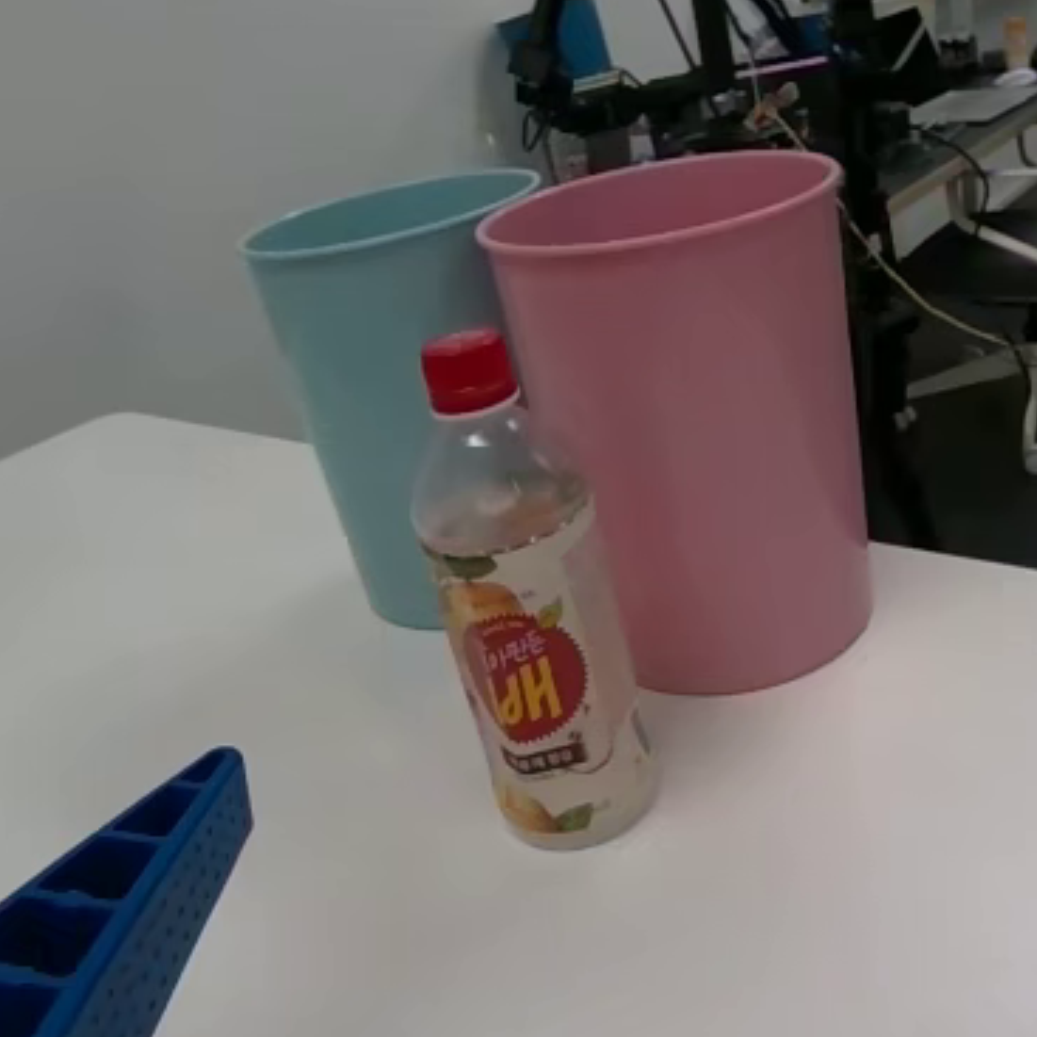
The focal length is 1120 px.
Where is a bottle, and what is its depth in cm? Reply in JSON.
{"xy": [529, 611], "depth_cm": 40.3}
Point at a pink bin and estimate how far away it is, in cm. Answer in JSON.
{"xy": [704, 368], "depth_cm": 45.0}
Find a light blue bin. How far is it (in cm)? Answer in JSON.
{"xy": [351, 306], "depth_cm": 53.5}
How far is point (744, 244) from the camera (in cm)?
43.3
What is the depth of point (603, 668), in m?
0.429
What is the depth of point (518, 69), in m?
1.162
